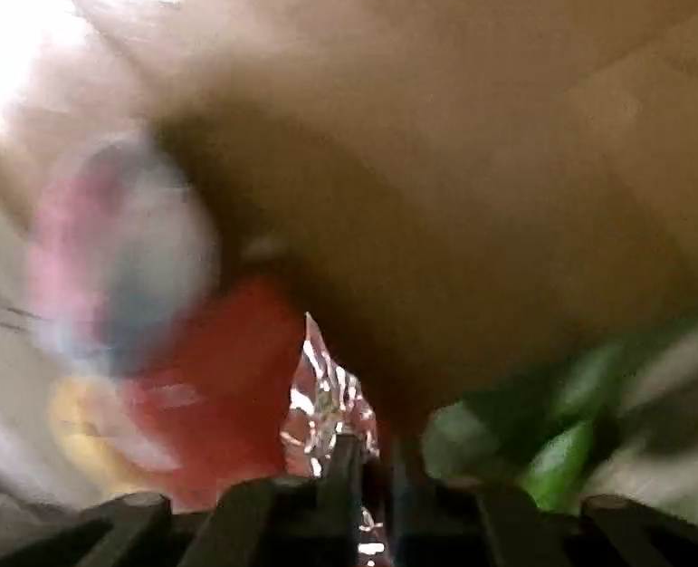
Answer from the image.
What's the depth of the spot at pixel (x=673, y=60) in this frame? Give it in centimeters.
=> 25.3 centimeters
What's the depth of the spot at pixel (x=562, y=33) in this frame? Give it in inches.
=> 10.7 inches
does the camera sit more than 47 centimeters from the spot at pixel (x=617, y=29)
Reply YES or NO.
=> NO
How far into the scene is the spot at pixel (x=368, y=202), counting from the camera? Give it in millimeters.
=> 401 millimeters
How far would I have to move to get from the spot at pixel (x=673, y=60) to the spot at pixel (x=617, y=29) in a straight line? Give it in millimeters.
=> 27 millimeters
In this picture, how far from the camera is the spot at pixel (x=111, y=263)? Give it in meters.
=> 0.387 meters
